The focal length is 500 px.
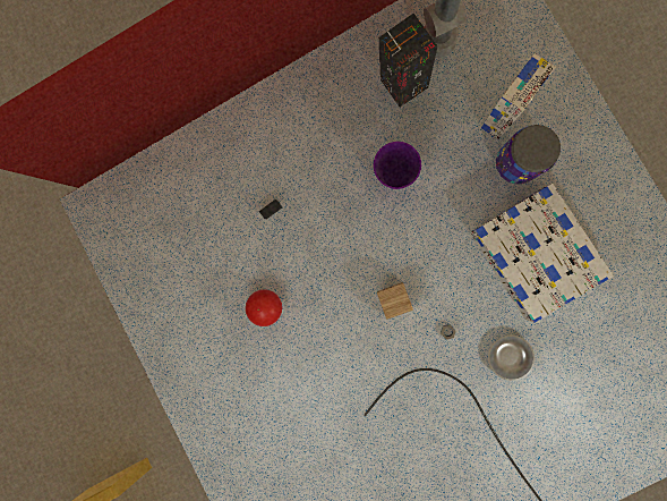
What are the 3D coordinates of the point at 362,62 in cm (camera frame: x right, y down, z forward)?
(6.0, -38.3, 101.4)

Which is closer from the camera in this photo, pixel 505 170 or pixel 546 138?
pixel 546 138

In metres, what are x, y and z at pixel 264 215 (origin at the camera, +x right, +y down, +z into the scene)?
(-0.140, -0.070, 1.006)

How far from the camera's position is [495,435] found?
0.961 metres

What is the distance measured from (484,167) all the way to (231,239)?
531 mm

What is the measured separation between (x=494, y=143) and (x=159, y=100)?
0.682m

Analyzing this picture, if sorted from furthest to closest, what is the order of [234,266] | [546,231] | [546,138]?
[234,266]
[546,231]
[546,138]

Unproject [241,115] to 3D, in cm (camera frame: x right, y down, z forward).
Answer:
(-19.2, -28.2, 103.9)

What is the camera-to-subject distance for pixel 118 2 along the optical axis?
6.417ft

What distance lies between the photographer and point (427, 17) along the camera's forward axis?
0.895 meters

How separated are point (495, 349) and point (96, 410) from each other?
1606mm

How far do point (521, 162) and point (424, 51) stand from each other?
0.250m

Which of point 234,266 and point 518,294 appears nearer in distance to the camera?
point 518,294

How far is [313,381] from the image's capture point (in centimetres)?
100.8

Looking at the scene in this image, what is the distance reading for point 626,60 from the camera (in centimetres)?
173.8

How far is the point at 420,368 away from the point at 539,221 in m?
0.360

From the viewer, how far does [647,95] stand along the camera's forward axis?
1728mm

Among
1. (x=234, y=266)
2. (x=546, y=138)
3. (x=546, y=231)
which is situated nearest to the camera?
(x=546, y=138)

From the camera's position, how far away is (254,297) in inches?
38.02

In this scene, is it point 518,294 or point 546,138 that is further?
point 518,294

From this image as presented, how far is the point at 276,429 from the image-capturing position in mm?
1013

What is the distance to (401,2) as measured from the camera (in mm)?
1009

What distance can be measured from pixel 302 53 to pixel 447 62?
342mm
